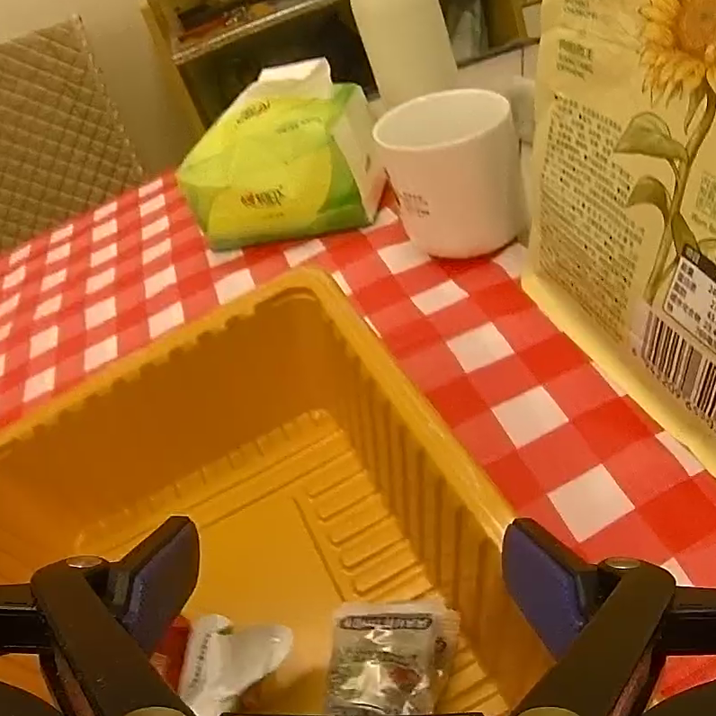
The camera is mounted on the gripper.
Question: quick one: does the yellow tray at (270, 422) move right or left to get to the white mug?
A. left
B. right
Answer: B

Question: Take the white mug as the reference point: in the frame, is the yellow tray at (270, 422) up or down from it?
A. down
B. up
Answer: A

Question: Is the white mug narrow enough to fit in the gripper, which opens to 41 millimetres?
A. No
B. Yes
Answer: A

